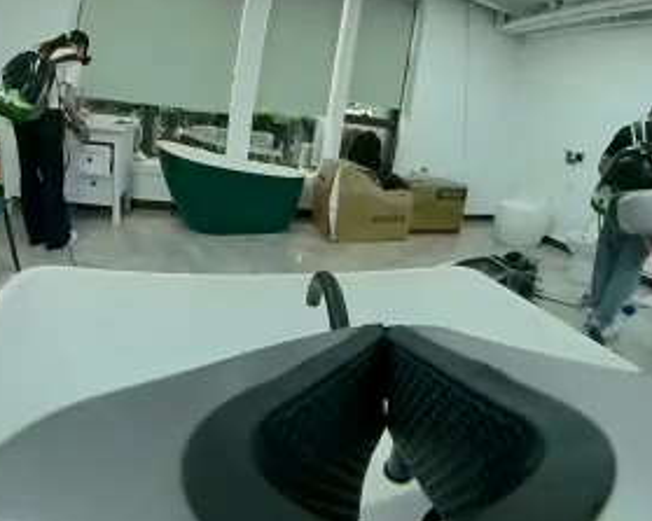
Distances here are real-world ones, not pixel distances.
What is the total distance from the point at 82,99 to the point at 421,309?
10.492ft

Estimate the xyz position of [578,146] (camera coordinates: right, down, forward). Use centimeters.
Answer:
(260.3, -106.0, 293.7)

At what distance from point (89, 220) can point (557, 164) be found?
4448 mm

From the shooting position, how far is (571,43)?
2718mm

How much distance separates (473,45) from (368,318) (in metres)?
3.63

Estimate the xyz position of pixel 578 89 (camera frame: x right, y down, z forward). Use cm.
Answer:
(264.1, -166.1, 279.6)

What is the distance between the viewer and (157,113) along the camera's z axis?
2927mm

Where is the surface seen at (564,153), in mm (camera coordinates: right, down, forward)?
(2536, -1033, 3108)

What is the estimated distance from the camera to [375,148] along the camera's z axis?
11.552 feet

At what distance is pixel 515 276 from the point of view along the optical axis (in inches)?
91.73

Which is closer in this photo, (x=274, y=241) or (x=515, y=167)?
(x=274, y=241)

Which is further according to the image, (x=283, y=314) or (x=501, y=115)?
(x=501, y=115)

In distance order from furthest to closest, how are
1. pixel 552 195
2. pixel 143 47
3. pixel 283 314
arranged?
pixel 552 195 → pixel 143 47 → pixel 283 314

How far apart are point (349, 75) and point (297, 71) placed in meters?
0.51

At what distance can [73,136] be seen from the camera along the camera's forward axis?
2.21 m

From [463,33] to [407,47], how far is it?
2.414ft

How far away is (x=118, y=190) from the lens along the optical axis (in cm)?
254.4

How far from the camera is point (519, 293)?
232.1 cm

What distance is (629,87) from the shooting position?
227.5 centimetres

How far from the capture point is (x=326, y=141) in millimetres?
3328

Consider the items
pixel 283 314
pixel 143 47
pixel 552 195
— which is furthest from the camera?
pixel 552 195

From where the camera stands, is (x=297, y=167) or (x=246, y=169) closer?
(x=246, y=169)

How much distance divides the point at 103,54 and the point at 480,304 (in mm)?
3409
